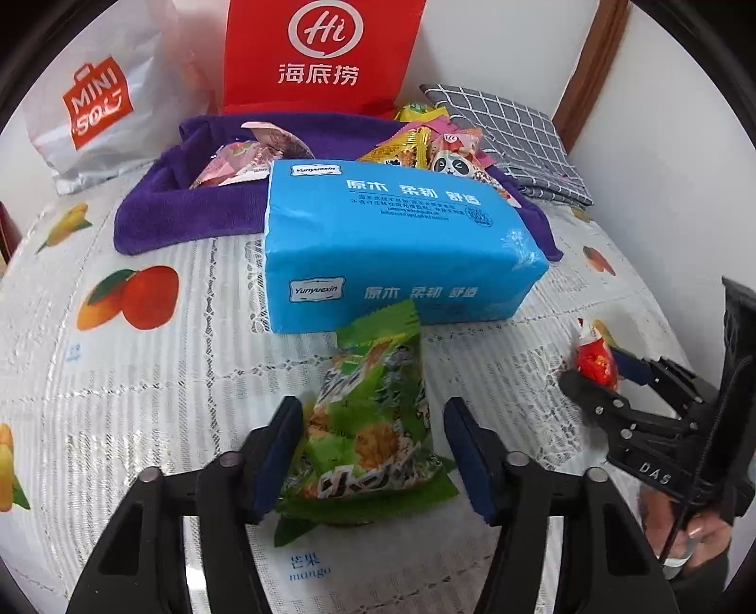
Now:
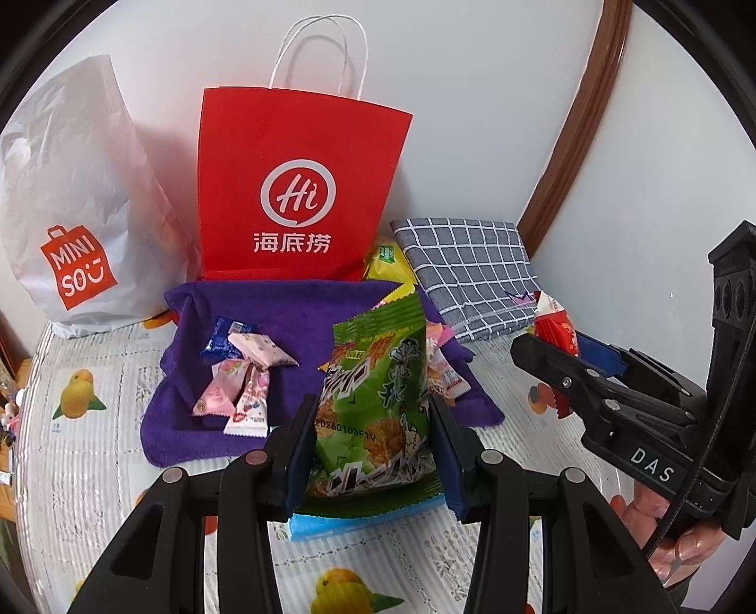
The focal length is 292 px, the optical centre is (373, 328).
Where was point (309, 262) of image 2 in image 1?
[335, 95]
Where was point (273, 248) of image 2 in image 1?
[298, 79]
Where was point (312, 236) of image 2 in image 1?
[339, 68]
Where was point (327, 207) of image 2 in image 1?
[355, 40]
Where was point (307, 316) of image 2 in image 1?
[332, 143]
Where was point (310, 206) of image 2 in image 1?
[337, 38]
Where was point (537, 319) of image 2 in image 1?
moved
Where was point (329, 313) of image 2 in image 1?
[356, 143]
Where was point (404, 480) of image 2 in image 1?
on the gripper
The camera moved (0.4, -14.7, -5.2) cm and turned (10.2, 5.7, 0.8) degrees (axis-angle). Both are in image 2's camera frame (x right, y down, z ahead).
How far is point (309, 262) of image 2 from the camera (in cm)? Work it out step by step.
Same point in image 1: (335, 95)
Lens distortion: too large to triangulate
Depth by eye ≈ 36.0 cm
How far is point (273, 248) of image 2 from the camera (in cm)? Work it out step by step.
Same point in image 1: (298, 79)
Lens distortion: too large to triangulate
Depth by eye ≈ 32.8 cm
